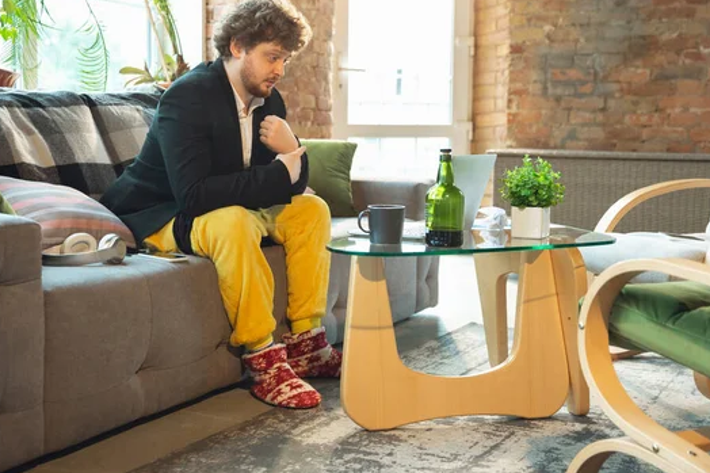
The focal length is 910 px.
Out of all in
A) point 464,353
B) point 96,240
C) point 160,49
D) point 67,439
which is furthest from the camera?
point 160,49

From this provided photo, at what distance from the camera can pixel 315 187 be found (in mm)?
3526

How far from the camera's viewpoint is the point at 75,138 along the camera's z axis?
2.74m

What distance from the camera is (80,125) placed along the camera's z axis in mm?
2789

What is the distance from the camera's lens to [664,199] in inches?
186

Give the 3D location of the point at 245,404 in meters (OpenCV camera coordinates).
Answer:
(-0.29, 0.45, 2.42)

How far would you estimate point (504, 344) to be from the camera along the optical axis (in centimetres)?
266

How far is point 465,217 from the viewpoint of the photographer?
2504mm

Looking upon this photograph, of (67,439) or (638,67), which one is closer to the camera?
(67,439)

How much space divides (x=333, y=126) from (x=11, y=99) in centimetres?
291

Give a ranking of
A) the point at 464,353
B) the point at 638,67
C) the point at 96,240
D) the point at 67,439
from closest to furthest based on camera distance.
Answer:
the point at 67,439, the point at 96,240, the point at 464,353, the point at 638,67

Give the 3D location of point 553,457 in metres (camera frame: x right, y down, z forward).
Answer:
(0.45, 0.50, 2.05)

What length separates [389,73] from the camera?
18.3ft

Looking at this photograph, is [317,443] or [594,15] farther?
[594,15]

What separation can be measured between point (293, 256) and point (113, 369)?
74 cm

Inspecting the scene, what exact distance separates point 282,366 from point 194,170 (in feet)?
1.89

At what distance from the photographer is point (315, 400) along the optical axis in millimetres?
2387

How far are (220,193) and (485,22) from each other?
145 inches

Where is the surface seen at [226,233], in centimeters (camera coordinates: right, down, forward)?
(-33, -1, 236)

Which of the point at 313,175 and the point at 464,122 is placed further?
the point at 464,122

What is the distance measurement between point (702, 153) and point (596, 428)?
3.15m

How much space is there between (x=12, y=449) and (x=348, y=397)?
2.52ft

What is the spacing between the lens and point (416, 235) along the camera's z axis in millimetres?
2364
